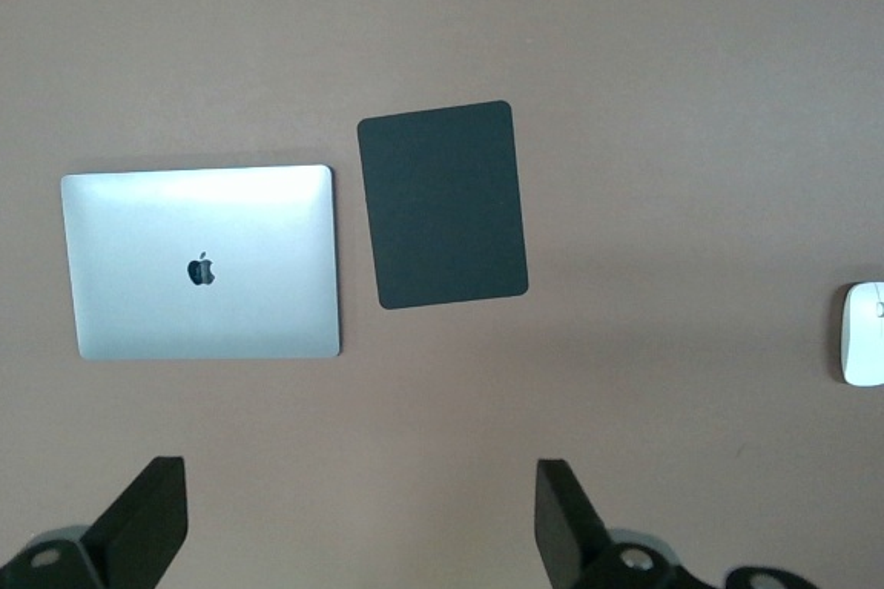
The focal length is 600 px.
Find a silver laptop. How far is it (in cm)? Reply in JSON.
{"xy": [197, 263], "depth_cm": 66.1}
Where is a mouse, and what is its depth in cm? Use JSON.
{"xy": [861, 339], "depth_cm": 62.4}
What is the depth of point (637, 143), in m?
0.623
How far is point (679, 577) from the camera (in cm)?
10.5
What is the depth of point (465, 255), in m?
0.647
